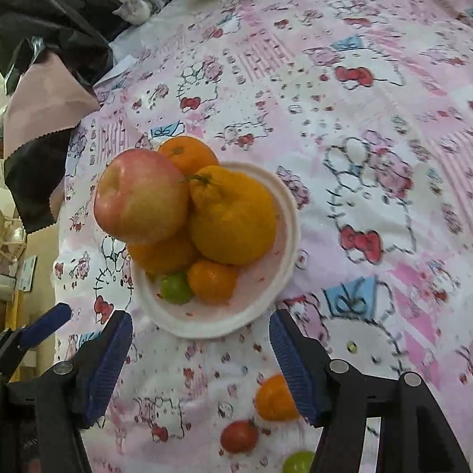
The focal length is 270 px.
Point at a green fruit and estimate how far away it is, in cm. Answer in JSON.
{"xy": [176, 291], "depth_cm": 27.3}
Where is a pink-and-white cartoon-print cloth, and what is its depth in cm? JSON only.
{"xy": [400, 97], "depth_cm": 20.0}
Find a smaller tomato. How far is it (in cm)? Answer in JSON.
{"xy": [241, 435], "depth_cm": 18.4}
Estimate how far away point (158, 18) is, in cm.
80.3
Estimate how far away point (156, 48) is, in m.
0.614
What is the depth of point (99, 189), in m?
0.217
